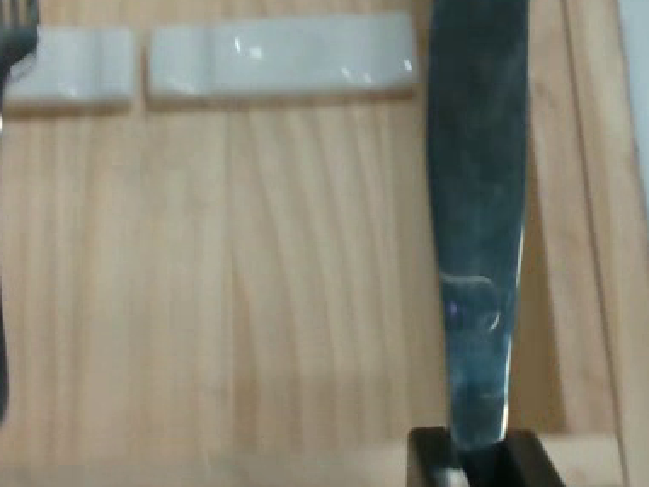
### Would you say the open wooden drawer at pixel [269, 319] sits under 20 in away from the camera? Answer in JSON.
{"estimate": true}

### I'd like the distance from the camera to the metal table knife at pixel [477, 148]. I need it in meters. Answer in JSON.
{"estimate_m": 0.178}

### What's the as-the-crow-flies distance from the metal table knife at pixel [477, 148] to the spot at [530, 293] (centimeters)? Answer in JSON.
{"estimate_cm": 16.4}

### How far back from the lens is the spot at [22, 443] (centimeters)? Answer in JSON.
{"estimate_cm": 39.6}

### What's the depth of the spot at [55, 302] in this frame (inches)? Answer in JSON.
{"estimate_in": 16.4}

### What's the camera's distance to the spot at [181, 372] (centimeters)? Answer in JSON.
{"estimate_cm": 40.5}

